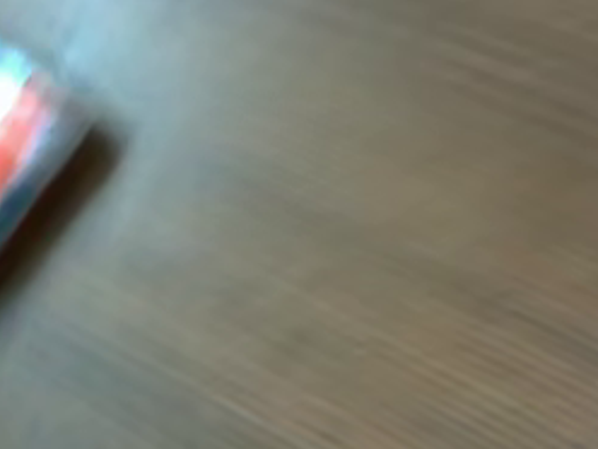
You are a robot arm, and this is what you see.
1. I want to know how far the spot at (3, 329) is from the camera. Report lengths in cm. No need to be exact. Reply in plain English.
The picture puts the spot at (3, 329) at a depth of 21 centimeters.
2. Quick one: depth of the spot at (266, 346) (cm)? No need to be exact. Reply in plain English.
From the viewpoint of this photo, the spot at (266, 346) is 20 centimeters away.
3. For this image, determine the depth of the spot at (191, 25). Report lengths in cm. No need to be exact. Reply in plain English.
The picture puts the spot at (191, 25) at a depth of 21 centimeters.
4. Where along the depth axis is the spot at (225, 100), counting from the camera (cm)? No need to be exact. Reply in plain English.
The depth at the spot at (225, 100) is 21 centimeters.
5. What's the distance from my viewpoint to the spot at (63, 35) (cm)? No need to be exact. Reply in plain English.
The distance from the camera to the spot at (63, 35) is 22 centimeters.
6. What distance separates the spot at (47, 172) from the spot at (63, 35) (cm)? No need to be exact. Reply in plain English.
Straight-line distance, the spot at (47, 172) to the spot at (63, 35): 5 centimeters.
